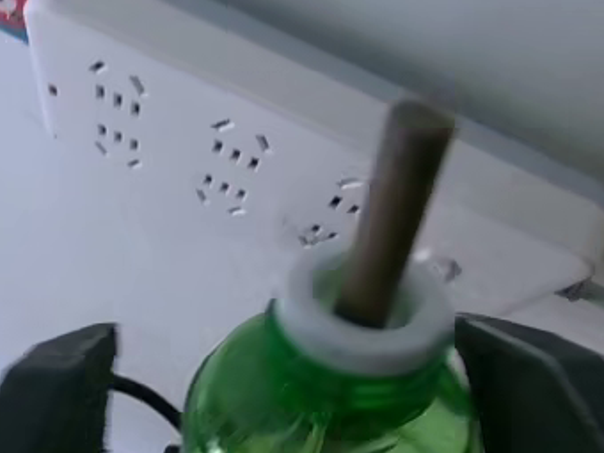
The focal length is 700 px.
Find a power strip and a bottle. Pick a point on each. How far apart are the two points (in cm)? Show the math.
Power strip: at (185, 100), depth ≈ 22.2 cm
Bottle: at (331, 434), depth ≈ 8.9 cm
Gap in the image plane ≈ 7.9 cm
Depth gap = 22.2 - 8.9 = 13.3 cm
Distance = √(gap in the image plane² + depth gap²) = √(7.9² + 13.3²) = 15.5 cm
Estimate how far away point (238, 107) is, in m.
0.215
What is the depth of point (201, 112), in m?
0.224
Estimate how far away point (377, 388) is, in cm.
8.5
